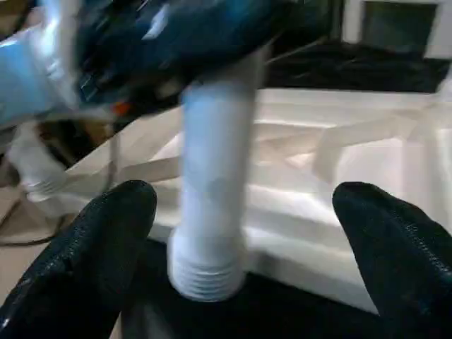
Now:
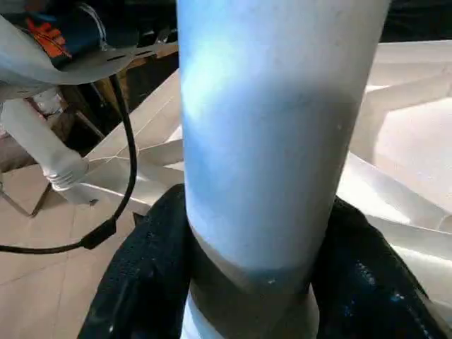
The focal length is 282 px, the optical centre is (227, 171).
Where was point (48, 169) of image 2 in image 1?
[28, 179]
